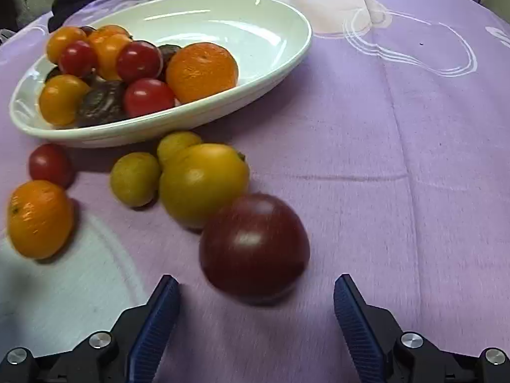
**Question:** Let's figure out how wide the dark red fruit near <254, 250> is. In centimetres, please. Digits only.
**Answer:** 3.9

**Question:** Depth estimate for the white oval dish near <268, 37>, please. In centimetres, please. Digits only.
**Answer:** 24.1

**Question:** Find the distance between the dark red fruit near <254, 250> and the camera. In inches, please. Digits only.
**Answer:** 3.9

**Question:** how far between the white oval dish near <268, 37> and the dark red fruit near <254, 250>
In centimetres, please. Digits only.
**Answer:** 21.3

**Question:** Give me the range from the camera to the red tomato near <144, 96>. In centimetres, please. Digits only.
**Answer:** 15.7

